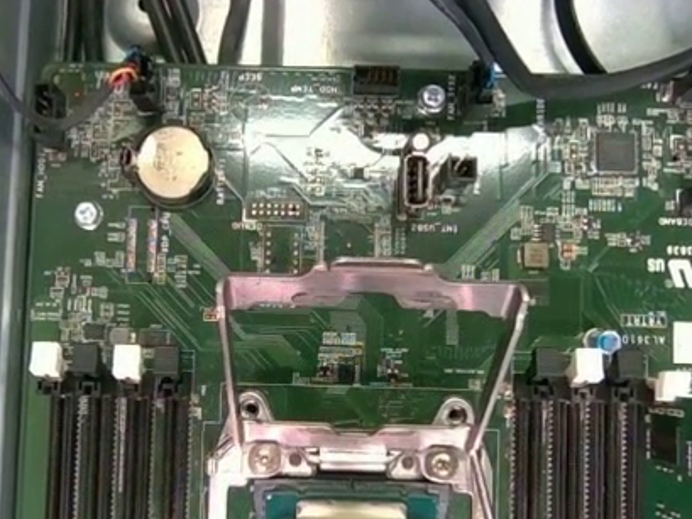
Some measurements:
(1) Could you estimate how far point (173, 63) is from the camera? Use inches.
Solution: 8.0 in
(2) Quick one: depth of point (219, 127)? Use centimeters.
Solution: 18.9 cm
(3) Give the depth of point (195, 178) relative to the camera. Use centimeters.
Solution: 18.1 cm
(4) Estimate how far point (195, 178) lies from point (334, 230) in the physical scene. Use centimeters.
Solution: 4.0 cm
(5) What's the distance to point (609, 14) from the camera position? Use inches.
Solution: 8.5 in
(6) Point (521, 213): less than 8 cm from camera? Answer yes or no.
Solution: no
